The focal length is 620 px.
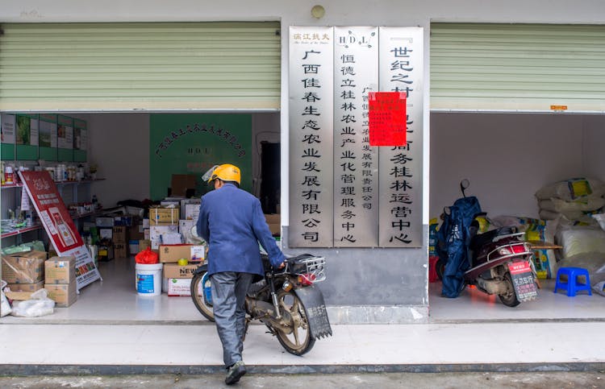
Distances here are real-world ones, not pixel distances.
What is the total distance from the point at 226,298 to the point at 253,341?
2.94 feet

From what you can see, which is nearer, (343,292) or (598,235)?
(343,292)

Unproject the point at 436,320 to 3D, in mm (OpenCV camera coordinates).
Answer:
(1341, 1272, 6262)

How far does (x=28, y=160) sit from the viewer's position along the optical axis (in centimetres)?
786

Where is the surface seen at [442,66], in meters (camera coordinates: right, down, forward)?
(1.42, -1.30, 6.32)

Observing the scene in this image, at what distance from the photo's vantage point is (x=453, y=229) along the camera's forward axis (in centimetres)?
740

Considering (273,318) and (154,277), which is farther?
(154,277)

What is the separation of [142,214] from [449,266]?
5.32 metres

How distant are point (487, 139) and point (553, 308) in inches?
137

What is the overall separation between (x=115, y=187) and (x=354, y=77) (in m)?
6.26

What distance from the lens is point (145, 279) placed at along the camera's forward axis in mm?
7352

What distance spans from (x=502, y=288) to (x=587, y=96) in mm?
2224

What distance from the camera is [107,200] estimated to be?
1097cm

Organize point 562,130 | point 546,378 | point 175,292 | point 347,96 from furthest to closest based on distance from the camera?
point 562,130 > point 175,292 > point 347,96 > point 546,378

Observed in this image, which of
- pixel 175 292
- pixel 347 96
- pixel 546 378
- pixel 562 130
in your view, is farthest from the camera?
pixel 562 130

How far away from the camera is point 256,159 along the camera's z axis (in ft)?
35.8

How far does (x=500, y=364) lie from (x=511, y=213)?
5011 millimetres

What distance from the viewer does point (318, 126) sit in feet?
20.1

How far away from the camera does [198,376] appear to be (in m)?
4.96

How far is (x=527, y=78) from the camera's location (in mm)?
6398

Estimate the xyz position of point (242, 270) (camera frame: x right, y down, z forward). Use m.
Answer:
(-0.48, 0.60, 4.95)

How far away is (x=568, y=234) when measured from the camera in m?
8.65

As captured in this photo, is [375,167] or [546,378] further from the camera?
[375,167]
